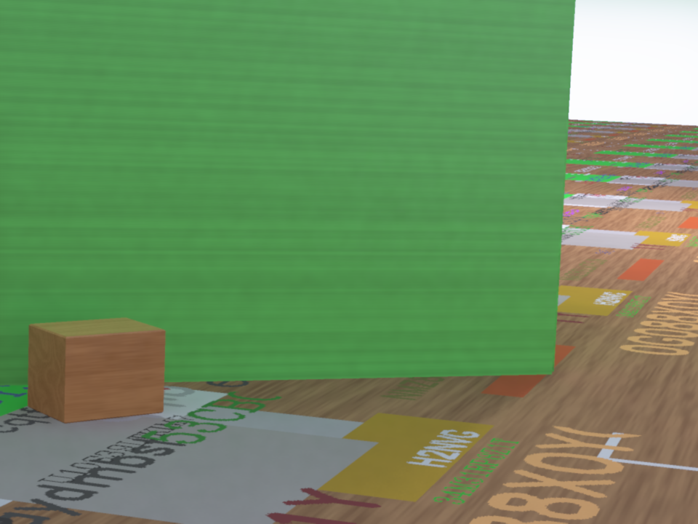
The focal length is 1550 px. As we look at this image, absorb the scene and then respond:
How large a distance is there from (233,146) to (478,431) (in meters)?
0.144

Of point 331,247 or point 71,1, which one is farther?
point 331,247

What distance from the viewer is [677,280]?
0.948 meters

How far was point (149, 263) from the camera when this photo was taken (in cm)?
57.1

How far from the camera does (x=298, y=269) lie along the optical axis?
589 mm

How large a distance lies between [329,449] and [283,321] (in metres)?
0.111

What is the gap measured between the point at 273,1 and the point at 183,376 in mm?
144

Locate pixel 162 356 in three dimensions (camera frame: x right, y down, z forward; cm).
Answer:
(-6.3, 3.2, 52.4)

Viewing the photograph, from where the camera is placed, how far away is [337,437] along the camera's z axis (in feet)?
1.648

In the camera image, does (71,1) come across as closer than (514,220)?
Yes

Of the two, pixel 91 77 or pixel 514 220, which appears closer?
pixel 91 77

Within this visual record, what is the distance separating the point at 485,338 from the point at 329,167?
0.312 feet

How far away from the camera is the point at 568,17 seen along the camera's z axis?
1.998 feet

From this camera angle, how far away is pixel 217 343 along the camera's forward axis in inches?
22.95

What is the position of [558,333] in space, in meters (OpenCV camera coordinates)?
(0.099, 0.034, 0.729)

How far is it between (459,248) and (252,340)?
0.294 feet

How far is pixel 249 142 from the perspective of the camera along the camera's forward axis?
57.7 centimetres

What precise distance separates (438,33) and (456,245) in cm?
8.3

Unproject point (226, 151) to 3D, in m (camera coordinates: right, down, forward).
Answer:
(-0.046, -0.041, 0.575)

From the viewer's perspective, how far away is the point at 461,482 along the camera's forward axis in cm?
45.3

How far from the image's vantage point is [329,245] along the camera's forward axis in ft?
1.940
